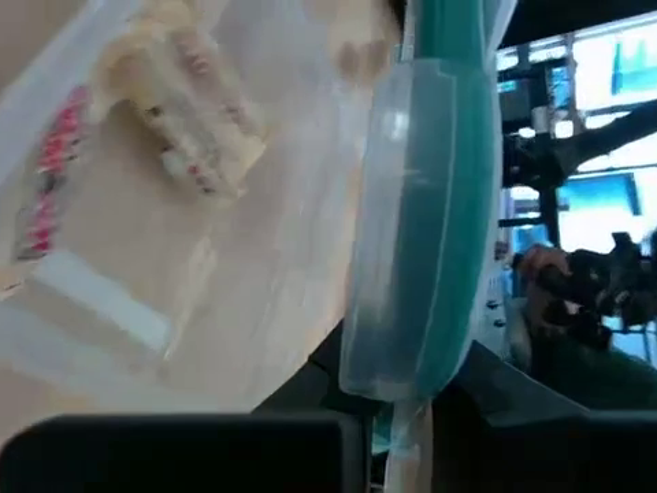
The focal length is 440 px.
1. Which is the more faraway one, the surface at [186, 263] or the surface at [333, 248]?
the surface at [333, 248]
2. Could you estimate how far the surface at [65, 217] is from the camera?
14.5 cm
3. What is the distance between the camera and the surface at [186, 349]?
18.9 cm
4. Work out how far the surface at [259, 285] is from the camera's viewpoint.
23.7 cm
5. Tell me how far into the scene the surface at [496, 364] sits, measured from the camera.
7.1 cm
